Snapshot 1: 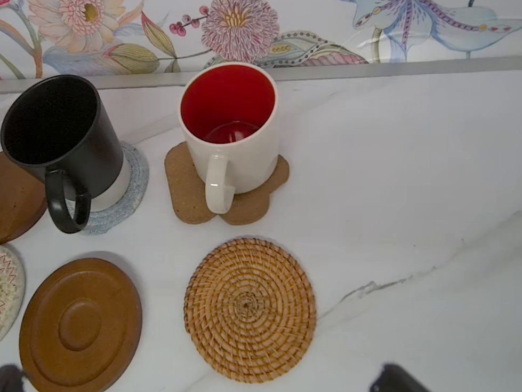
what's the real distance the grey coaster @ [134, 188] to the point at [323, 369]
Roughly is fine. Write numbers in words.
twenty-three centimetres

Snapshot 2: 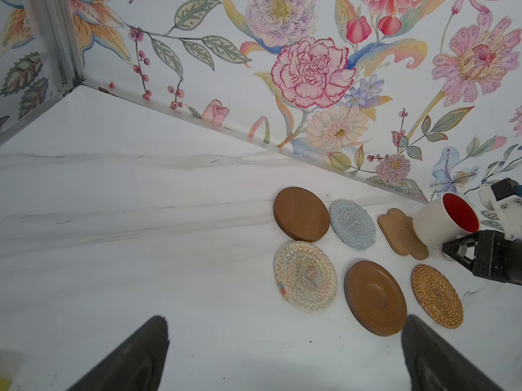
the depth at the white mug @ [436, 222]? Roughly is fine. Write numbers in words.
forty-one centimetres

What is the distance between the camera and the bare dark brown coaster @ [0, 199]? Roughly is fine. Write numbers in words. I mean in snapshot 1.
thirty-four centimetres

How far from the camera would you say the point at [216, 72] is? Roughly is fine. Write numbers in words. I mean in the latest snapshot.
forty-eight centimetres

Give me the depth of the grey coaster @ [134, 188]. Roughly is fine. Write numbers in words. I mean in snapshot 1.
thirty-five centimetres

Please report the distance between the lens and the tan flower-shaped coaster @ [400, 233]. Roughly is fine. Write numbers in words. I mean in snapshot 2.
forty-eight centimetres

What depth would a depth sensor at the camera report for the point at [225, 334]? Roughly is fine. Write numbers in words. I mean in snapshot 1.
twenty-nine centimetres

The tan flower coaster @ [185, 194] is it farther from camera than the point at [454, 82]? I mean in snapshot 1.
nope

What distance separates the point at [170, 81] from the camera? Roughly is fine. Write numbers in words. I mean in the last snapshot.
fifty centimetres

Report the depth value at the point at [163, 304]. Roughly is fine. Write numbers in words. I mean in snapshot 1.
thirty centimetres

